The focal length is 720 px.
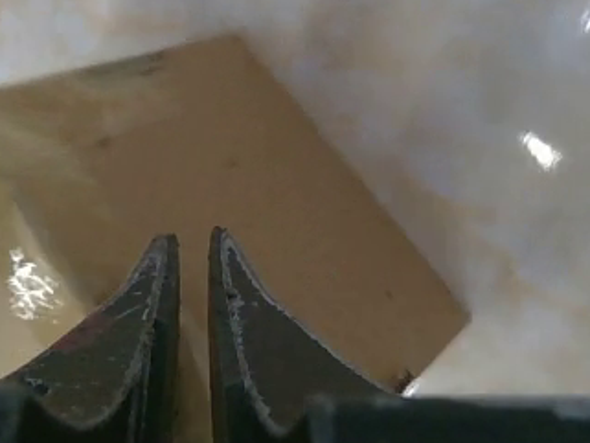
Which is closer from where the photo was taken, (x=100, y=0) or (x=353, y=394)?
(x=353, y=394)

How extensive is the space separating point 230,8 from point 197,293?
0.346 ft

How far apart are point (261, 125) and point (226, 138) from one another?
1.6 cm

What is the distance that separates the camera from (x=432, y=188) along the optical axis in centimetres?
20.5

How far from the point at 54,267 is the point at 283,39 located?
0.106 meters

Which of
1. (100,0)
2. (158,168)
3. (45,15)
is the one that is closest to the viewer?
(158,168)

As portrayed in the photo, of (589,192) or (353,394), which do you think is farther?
(589,192)

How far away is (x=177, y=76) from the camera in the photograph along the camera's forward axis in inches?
7.72

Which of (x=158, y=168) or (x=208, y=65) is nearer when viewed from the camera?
(x=158, y=168)

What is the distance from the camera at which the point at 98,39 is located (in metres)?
0.261

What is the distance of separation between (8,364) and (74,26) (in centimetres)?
14.9

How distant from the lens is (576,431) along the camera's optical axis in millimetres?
36

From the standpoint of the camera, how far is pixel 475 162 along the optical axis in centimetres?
19.5

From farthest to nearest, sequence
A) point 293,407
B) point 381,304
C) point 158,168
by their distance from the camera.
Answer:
point 381,304, point 158,168, point 293,407

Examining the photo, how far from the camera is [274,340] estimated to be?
3.63 inches

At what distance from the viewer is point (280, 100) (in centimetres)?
21.7

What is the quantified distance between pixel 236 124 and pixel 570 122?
8.4 centimetres

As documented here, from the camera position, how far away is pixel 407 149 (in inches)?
8.08

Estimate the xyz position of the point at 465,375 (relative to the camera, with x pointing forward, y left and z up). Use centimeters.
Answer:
(22.1, -4.9, -4.4)

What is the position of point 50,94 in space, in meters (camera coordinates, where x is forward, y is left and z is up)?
(0.166, 0.059, 0.030)

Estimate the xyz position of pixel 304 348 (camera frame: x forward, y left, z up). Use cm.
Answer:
(9.1, -0.1, -1.5)

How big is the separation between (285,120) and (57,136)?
7.4cm

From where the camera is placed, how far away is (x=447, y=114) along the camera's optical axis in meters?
0.195
